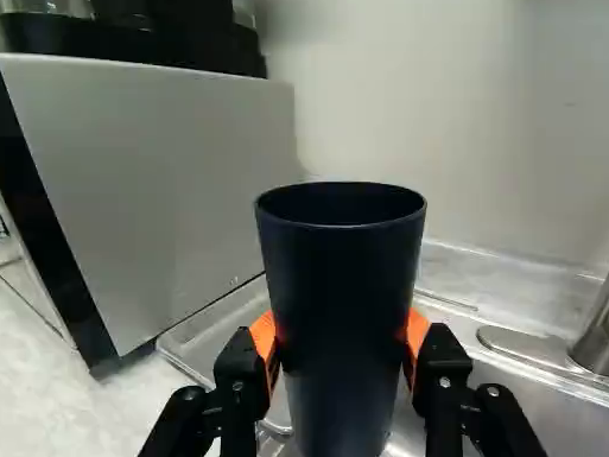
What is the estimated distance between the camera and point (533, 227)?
0.386m

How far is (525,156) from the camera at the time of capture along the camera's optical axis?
0.374 m

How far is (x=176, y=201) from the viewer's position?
0.356m

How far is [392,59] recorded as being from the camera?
44.8 cm

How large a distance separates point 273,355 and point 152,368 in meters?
0.302

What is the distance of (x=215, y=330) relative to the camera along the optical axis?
413mm

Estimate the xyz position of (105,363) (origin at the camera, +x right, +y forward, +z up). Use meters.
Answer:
(-0.248, 0.366, -0.170)

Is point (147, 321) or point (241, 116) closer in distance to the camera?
point (147, 321)

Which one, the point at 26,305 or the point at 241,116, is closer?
the point at 241,116

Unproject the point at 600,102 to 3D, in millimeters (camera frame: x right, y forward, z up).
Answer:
(355, 314, 153)

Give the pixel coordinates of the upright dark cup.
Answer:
(342, 310)

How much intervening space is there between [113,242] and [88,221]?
0.098 ft

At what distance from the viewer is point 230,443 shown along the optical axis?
96 mm

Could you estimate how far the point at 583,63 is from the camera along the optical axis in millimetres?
316

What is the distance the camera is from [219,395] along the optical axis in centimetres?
11.9

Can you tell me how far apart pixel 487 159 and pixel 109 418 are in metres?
0.566

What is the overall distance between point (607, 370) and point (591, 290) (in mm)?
117

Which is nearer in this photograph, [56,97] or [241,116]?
[56,97]
